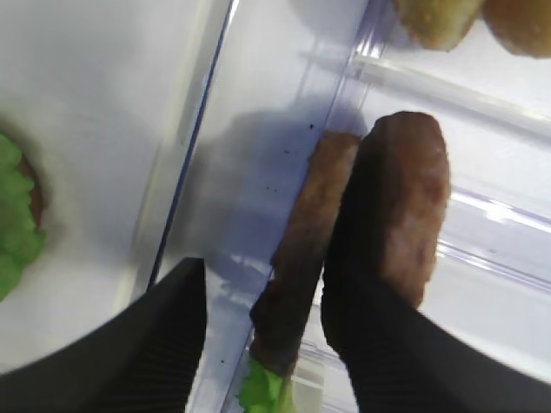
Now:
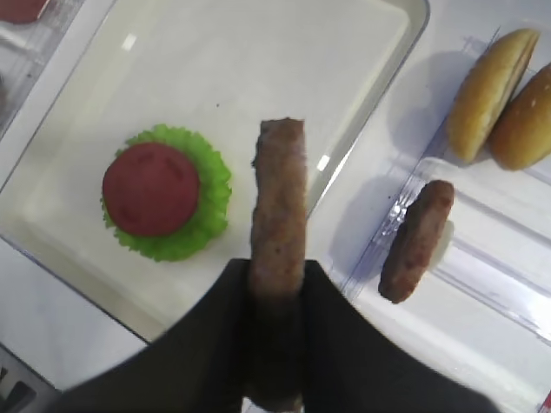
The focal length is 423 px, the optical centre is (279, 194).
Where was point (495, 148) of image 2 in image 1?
[501, 7]
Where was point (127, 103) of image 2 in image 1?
out of view
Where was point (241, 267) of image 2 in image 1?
on the gripper
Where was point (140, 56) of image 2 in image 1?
out of view
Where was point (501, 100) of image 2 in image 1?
out of view
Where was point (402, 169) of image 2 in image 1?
[325, 70]
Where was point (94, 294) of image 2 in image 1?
out of view
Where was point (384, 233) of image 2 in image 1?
hidden
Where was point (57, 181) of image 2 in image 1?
out of view
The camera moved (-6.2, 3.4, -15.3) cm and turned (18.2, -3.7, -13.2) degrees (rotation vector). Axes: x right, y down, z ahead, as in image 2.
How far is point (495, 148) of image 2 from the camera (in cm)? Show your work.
In image 1: (501, 7)
Lens distortion: small
Without the rotation = (501, 7) rotated by (-18.2, 3.7, 13.2) degrees = (542, 202)
Disparity in y = 202 - 148 = 54 px
Pixels from centre = 202 - 194 = 8 px
Depth = (focal length × move down - pixels from centre × move ahead) / disparity = (423 × 3.4 - 8 × (-15.3)) / 54 = (1438.2 - (-122.4)) / 54 = 1560.6 / 54 = 28.9 cm
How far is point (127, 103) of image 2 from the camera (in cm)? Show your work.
In image 1: out of view, so can't triangulate
Estimated depth ≈ 40.0 cm
